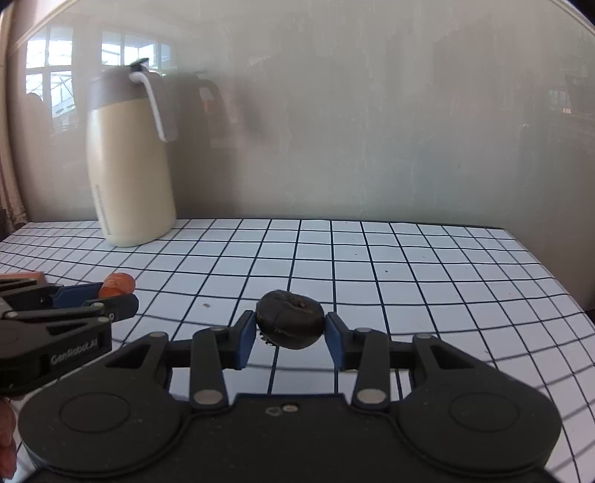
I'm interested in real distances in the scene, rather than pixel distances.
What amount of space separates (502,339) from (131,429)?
0.929 feet

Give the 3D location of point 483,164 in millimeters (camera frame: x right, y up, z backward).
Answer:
(340, 157, -392)

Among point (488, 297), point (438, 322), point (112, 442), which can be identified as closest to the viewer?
point (112, 442)

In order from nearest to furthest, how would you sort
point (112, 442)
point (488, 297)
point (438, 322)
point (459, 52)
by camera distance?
1. point (112, 442)
2. point (438, 322)
3. point (488, 297)
4. point (459, 52)

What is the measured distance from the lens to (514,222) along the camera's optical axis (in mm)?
429

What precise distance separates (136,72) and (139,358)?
39.7 centimetres

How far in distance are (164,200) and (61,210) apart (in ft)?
1.406

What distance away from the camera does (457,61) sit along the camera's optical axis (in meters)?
0.316

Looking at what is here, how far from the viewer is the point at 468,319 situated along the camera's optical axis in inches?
8.99

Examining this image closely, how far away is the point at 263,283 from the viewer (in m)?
0.296

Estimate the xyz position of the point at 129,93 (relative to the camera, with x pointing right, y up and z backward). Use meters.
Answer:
(-0.227, 0.222, -0.288)

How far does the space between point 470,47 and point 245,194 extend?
0.485m

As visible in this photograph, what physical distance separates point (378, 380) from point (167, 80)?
52.1cm

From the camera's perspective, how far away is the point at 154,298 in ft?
0.896

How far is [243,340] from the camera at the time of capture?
101 millimetres

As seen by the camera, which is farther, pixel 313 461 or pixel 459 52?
pixel 459 52

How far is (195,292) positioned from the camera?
0.929 feet

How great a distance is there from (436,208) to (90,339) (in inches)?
19.85

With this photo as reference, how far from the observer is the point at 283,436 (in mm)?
46

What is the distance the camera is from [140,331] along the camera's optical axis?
22.8cm

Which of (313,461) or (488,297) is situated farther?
(488,297)

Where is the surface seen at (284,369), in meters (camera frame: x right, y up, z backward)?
(-0.006, -0.089, -0.198)

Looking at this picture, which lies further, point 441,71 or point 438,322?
point 441,71
